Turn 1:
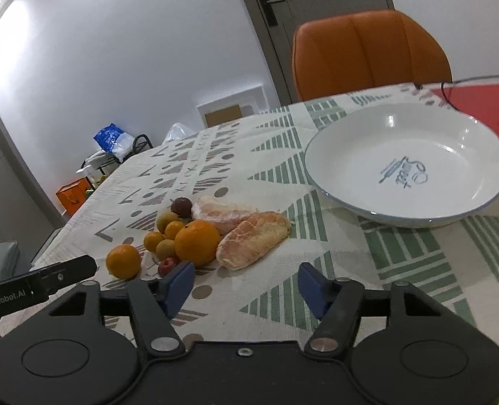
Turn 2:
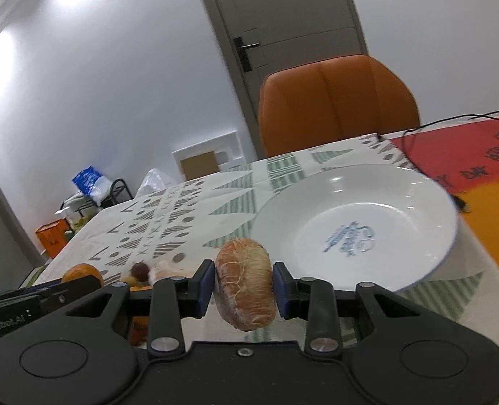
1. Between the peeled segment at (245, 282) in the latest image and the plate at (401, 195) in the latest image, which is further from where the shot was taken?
plate
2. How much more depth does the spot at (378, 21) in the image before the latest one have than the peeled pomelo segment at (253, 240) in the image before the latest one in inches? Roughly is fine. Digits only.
14
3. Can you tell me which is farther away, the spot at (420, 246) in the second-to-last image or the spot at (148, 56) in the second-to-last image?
spot at (148, 56) in the second-to-last image
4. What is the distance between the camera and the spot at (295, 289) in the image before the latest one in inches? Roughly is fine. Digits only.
7
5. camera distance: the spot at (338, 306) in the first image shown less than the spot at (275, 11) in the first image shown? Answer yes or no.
Yes.
